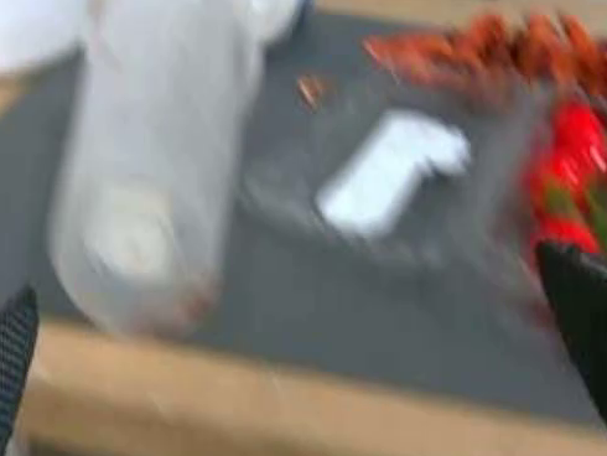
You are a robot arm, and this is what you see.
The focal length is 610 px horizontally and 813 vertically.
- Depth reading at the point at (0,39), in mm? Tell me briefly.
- Looks like 357 millimeters.
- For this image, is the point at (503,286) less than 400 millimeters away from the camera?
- Yes
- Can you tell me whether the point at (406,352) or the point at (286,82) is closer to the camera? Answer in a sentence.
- That's the point at (406,352).
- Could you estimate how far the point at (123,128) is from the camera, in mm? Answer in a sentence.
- That's 207 millimeters.
